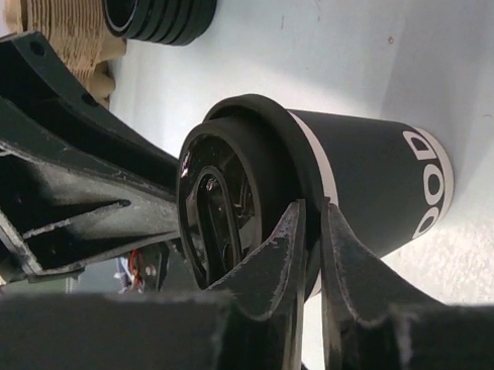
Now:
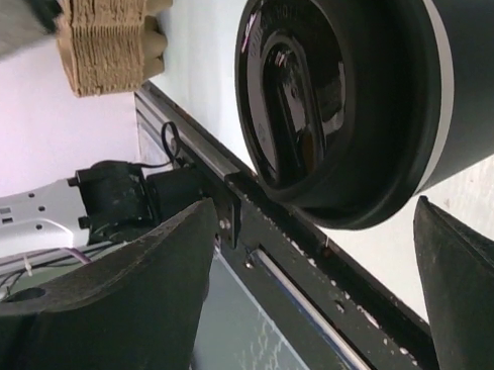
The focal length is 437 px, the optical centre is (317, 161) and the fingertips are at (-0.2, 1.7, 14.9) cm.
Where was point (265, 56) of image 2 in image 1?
[198, 181]
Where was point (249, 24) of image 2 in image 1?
[186, 157]
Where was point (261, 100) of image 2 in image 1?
[195, 213]
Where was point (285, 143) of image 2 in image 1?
[214, 251]
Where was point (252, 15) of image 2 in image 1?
[188, 151]
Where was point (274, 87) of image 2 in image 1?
[205, 204]
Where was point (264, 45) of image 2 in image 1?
[198, 174]
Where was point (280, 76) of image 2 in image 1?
[209, 196]
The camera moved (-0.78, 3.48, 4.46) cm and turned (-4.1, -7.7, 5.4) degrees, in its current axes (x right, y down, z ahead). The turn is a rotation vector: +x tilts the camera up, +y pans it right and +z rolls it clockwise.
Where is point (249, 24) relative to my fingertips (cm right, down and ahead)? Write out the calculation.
Match in image 1: (186, 157)
Lens distortion: small
With the camera's turn undone = (186, 157) rotated by (4.1, 7.7, -5.4) degrees = (246, 136)
Parallax in y = 136 - 24 = 112 px
Pixels from centre = 136 - 161 = -25 px
Depth = (focal length * move down - pixels from centre * move ahead) / parallax = (437 * 3.48 - (-25) * 4.46) / 112 = (1520.76 - (-111.5)) / 112 = 1632.26 / 112 = 14.6 cm
Right of the camera = (x - centre x) * depth / focal length = (249 - 317) * 14.6 / 437 = -2.3 cm
Down from the camera = (y - centre y) * depth / focal length = (24 - 161) * 14.6 / 437 = -4.6 cm
Offset = (right, down, depth) - fingertips = (-2.3, -4.6, 14.6) - (-0.2, 1.7, 14.9) = (-2.1, -6.3, -0.3) cm
Is that point where the fingertips would close? no
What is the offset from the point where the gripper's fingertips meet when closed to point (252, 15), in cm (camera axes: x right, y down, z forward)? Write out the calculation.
Match in image 1: (188, 151)
Lens distortion: small
With the camera's turn undone = (188, 151) rotated by (4.1, 7.7, -5.4) degrees = (248, 130)
Parallax in y = 130 - 15 = 115 px
Pixels from centre = 130 - 161 = -31 px
Depth = (focal length * move down - pixels from centre * move ahead) / parallax = (437 * 3.48 - (-31) * 4.46) / 115 = (1520.76 - (-138.26)) / 115 = 1659.02 / 115 = 14.4 cm
Right of the camera = (x - centre x) * depth / focal length = (252 - 317) * 14.4 / 437 = -2.1 cm
Down from the camera = (y - centre y) * depth / focal length = (15 - 161) * 14.4 / 437 = -4.8 cm
Offset = (right, down, depth) - fingertips = (-2.1, -4.8, 14.4) - (-0.2, 1.7, 14.9) = (-1.9, -6.5, -0.5) cm
Is that point where the fingertips would close? no
